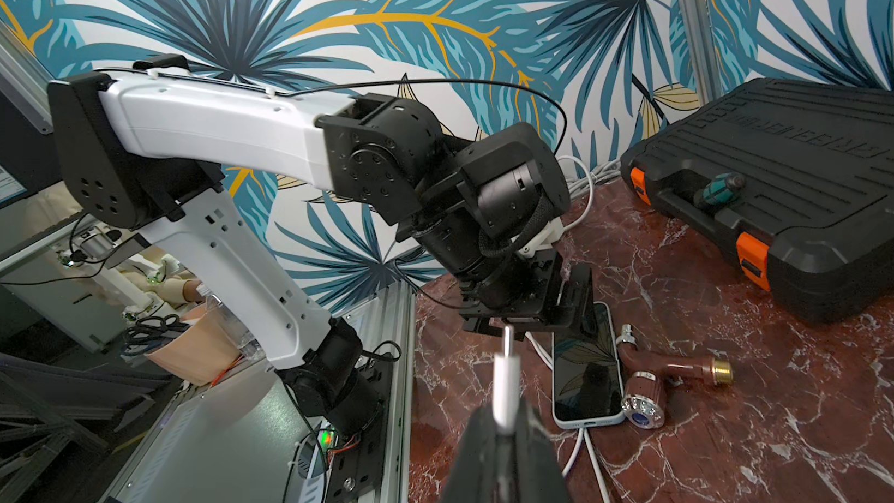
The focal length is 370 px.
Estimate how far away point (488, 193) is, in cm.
26.1
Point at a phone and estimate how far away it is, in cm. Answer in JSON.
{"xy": [586, 372], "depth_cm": 40.3}
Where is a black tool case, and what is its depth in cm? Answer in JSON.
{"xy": [888, 179], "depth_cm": 34.3}
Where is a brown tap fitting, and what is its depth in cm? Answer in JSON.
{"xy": [648, 365], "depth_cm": 36.9}
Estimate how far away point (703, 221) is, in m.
0.45
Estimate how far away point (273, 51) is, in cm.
59.5
